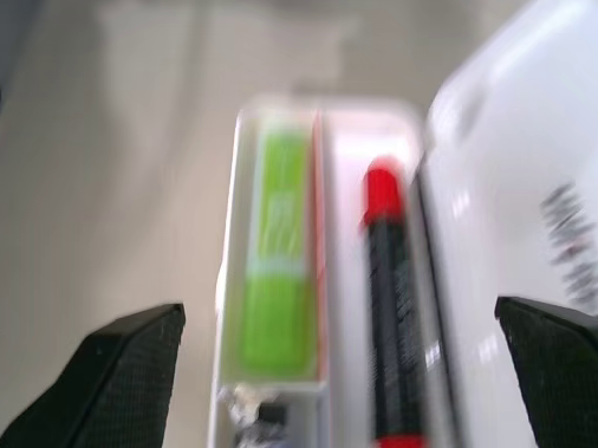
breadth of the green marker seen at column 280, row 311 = 22 mm
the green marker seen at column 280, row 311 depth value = 167 mm
